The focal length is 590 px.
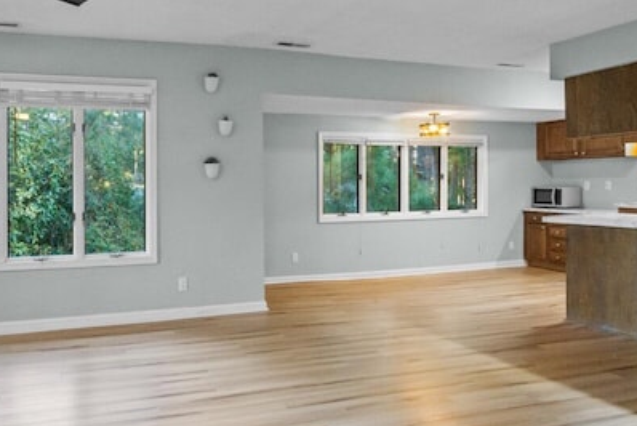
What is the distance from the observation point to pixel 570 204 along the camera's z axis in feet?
30.2

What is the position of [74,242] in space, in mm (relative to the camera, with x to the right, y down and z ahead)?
(-2243, 271, 5243)

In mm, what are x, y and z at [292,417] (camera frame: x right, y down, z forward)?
(-146, 1110, 3178)

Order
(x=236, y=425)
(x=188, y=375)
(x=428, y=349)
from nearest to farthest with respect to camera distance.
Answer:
(x=236, y=425) < (x=188, y=375) < (x=428, y=349)

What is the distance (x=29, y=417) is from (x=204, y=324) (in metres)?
2.37

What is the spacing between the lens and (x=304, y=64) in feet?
20.2

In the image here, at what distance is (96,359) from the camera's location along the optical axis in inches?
164

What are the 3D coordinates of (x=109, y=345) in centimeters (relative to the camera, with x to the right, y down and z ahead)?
(-168, 106, 458)

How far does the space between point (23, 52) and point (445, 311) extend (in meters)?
4.69

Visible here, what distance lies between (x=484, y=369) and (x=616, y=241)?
195cm

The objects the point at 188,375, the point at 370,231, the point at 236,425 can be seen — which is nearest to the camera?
the point at 236,425

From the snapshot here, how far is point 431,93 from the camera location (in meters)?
6.90

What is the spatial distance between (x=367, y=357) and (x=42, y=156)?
3.36 metres

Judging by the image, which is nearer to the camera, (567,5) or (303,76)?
(567,5)

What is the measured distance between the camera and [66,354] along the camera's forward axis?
4280 millimetres

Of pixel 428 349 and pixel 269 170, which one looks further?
pixel 269 170

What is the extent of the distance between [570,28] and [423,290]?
336cm

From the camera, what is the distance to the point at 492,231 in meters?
9.47

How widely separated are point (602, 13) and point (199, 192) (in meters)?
3.70

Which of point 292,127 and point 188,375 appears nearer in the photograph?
point 188,375

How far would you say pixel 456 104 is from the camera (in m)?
7.08

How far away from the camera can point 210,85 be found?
221 inches

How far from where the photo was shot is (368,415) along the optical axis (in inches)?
127
